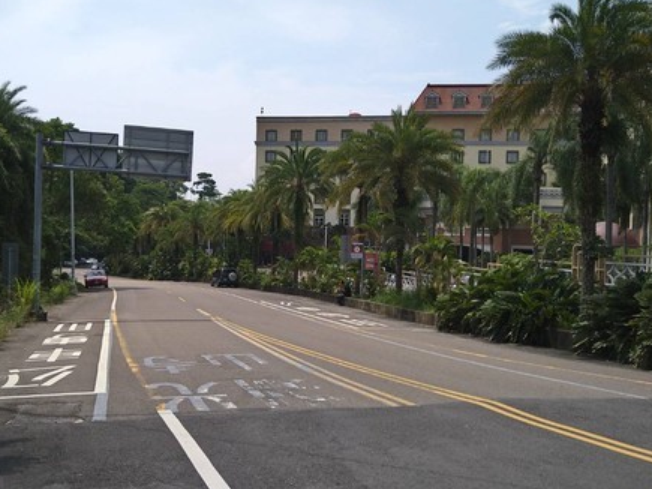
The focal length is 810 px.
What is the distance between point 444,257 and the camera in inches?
1299

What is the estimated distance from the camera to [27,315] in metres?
28.7

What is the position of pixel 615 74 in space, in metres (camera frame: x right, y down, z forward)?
(7.44, -4.39, 21.43)

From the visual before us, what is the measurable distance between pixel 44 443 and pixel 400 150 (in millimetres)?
29366

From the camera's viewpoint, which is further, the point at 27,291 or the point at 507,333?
the point at 27,291

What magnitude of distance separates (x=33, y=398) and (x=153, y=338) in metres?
10.1

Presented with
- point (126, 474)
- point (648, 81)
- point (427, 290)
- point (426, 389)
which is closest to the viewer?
point (126, 474)

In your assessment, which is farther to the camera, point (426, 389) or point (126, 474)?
point (426, 389)

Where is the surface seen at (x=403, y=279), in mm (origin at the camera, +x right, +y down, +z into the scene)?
(4073, 1851, 42861)

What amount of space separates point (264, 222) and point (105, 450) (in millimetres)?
51057

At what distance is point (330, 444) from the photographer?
836 centimetres

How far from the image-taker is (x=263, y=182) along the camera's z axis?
57028mm

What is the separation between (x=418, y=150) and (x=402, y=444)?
29.6 meters

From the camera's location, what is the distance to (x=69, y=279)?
199 feet

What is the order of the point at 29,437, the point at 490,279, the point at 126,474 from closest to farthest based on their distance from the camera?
the point at 126,474
the point at 29,437
the point at 490,279

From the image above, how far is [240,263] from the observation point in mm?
68745

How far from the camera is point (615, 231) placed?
5762 centimetres

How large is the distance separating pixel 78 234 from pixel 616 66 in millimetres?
64851

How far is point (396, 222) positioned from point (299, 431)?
2882 centimetres

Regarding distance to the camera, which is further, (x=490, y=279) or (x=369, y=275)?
(x=369, y=275)

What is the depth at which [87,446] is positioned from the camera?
8.33m

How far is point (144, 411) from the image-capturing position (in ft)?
33.8

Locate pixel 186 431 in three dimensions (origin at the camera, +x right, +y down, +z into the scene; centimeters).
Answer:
(-157, 210, 905)
